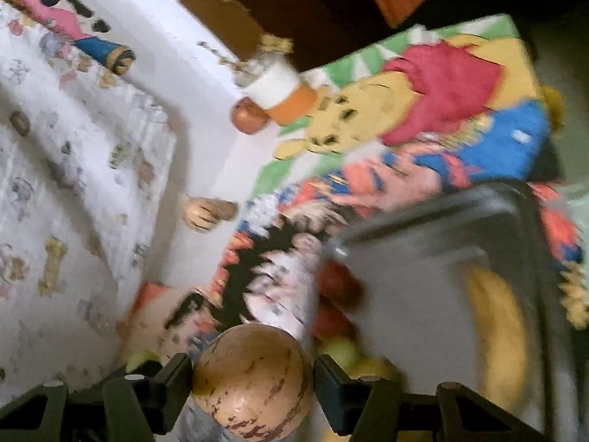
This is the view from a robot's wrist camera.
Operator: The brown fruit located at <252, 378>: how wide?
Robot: 45mm
